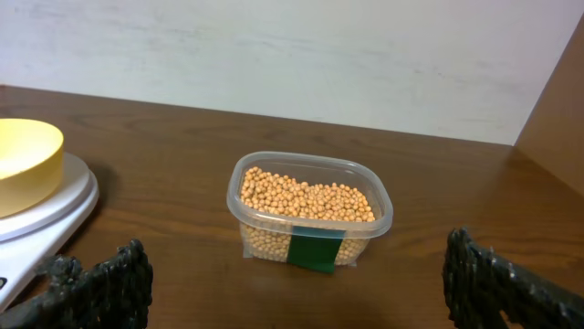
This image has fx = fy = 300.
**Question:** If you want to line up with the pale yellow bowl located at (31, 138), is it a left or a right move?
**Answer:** Left.

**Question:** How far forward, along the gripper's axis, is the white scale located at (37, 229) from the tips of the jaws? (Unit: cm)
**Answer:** 14.1 cm.

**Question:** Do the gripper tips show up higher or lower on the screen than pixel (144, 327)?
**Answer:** Higher.

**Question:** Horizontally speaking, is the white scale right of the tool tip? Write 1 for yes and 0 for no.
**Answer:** 0

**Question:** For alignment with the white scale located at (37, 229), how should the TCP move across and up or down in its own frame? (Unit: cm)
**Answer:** Left 22.6 cm; down 9.2 cm.

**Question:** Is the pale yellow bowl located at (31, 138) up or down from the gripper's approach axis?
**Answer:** Down.

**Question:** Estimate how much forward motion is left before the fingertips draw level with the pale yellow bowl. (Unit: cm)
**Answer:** 21.0 cm.

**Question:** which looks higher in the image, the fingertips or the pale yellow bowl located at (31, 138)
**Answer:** The pale yellow bowl located at (31, 138).

